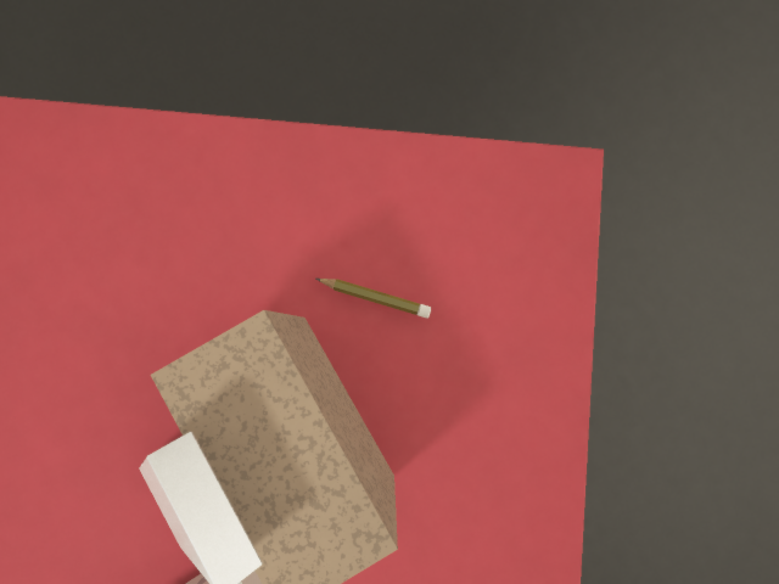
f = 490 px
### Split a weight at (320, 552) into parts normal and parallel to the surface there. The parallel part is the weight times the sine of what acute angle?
0°

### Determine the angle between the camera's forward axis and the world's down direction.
5°

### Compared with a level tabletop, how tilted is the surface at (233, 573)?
31°

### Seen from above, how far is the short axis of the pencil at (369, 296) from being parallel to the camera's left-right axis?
76°

